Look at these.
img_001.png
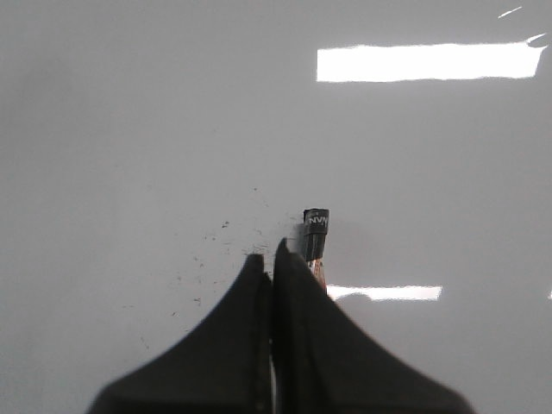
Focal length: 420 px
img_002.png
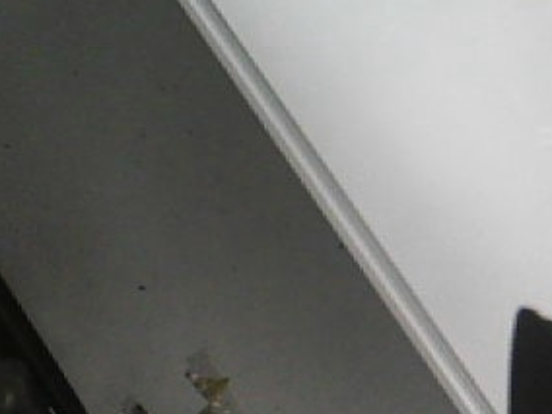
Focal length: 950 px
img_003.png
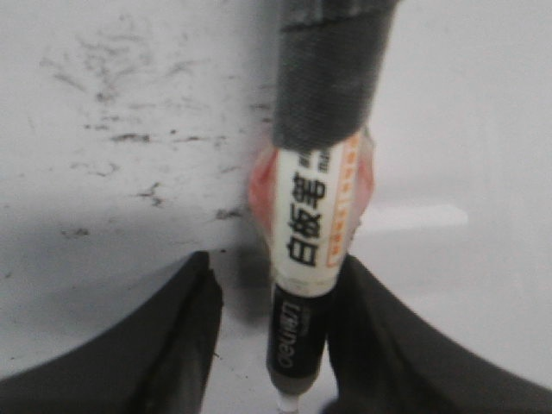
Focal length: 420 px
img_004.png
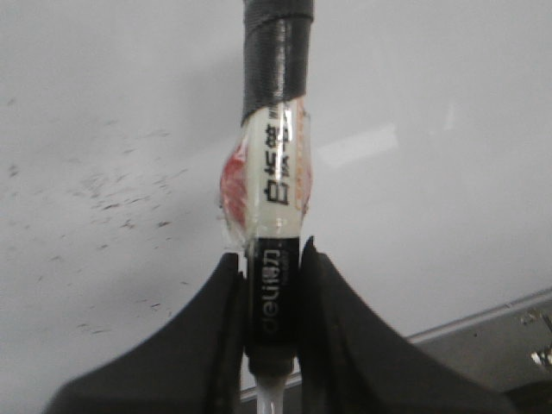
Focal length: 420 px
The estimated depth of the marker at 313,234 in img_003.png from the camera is 8.4 centimetres.
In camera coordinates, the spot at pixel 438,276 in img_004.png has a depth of 33.4 centimetres.
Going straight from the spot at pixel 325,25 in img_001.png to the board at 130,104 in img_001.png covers 20.3 centimetres.
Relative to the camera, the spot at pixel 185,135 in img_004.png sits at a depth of 22.0 centimetres.
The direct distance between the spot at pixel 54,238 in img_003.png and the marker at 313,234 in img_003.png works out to 7.3 centimetres.
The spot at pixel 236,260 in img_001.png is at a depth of 36.0 centimetres.
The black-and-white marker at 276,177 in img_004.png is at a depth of 10.6 centimetres.
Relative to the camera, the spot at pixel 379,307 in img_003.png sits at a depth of 8.4 centimetres.
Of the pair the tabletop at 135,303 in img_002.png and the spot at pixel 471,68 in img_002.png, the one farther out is the tabletop at 135,303 in img_002.png.
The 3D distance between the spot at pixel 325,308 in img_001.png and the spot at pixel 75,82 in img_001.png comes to 39.8 centimetres.
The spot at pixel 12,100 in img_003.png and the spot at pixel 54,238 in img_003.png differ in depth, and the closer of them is the spot at pixel 12,100 in img_003.png.
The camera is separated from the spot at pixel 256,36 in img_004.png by 10.0 centimetres.
